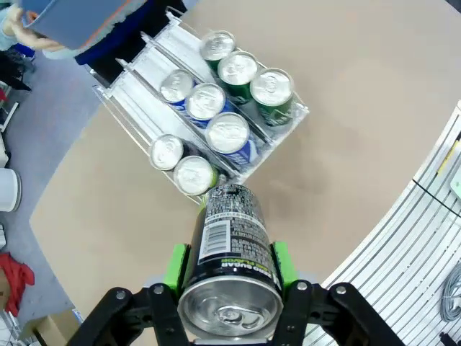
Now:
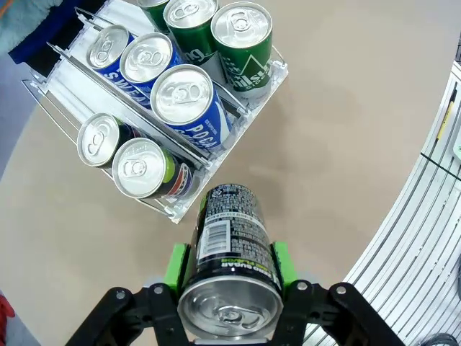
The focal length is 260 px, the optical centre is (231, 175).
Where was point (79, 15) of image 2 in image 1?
[143, 36]
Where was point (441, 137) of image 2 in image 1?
[441, 172]
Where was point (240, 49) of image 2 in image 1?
[269, 106]
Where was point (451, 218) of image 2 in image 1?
[440, 244]
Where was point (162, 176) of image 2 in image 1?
[209, 183]
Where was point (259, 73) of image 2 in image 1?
[282, 117]
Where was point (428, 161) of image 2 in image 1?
[424, 192]
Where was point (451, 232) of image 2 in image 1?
[439, 256]
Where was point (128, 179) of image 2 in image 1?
[185, 182]
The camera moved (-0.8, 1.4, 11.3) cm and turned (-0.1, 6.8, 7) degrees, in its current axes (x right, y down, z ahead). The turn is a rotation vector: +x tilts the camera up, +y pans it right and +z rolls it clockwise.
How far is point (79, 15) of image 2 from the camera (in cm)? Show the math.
Match in image 1: (143, 36)
Lens distortion: too large to triangulate
Depth by eye ≈ 35.5 cm
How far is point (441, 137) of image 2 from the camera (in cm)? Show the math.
Match in image 1: (441, 172)
Lens distortion: too large to triangulate
Depth by eye ≈ 41.6 cm
